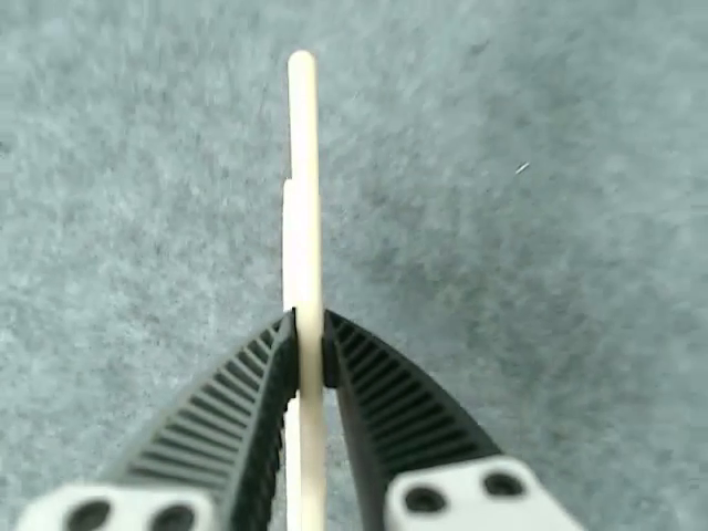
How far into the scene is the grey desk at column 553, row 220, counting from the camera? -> About 21.6 centimeters.
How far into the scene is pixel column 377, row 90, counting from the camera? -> About 21.6 centimeters.
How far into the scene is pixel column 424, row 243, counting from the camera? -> About 21.5 centimeters.
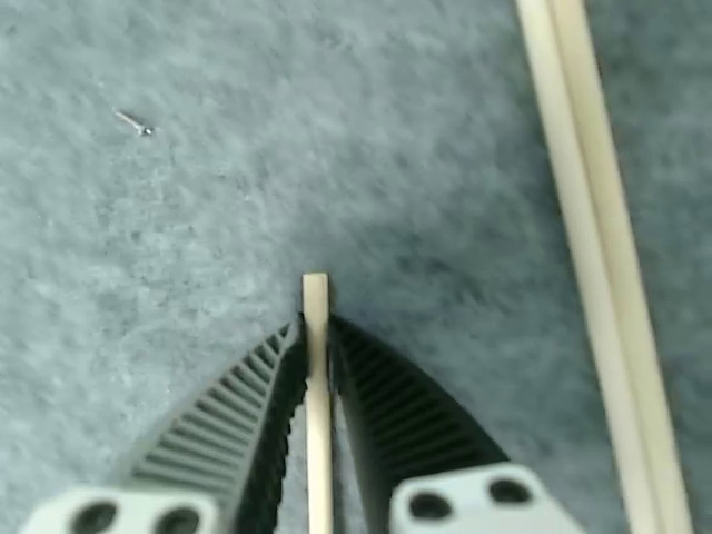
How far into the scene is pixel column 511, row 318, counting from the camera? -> About 13.6 centimeters.
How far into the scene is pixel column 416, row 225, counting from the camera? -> About 13.2 centimeters.
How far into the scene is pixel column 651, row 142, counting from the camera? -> About 12.0 centimeters.
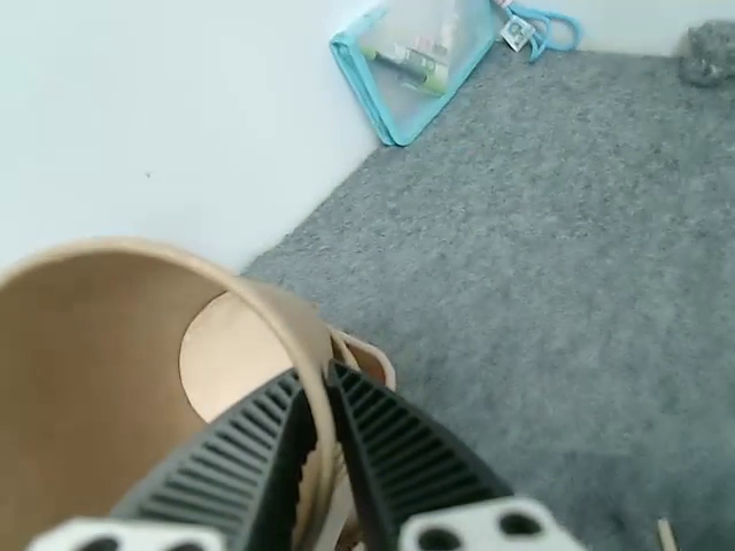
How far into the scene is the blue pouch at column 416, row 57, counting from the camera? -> About 38.6 centimeters.
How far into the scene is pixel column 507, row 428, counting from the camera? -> About 25.4 centimeters.
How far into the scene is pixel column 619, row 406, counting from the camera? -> About 25.0 centimeters.
